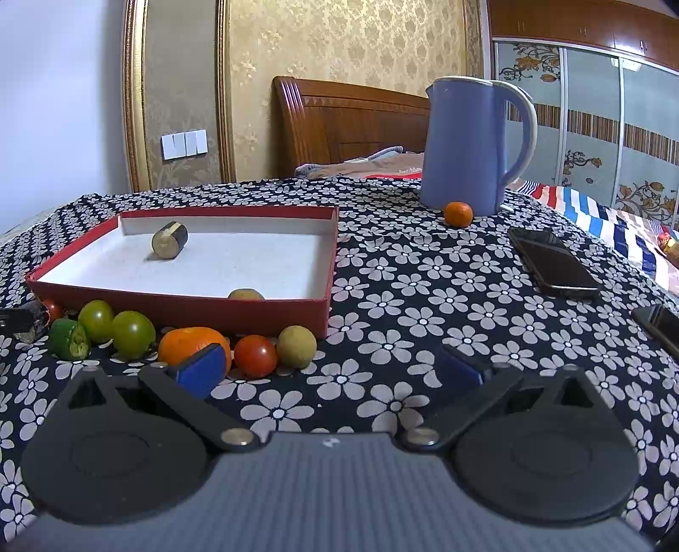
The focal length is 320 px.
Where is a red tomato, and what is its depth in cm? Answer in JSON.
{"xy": [255, 356], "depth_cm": 17.7}
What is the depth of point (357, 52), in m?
1.44
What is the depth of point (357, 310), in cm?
24.8
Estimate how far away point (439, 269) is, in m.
0.31
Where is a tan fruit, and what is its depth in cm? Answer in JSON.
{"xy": [297, 345], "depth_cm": 18.5}
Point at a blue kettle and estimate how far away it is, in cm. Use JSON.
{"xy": [470, 145], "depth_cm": 44.5}
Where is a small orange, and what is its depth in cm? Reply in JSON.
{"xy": [458, 213], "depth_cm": 41.5}
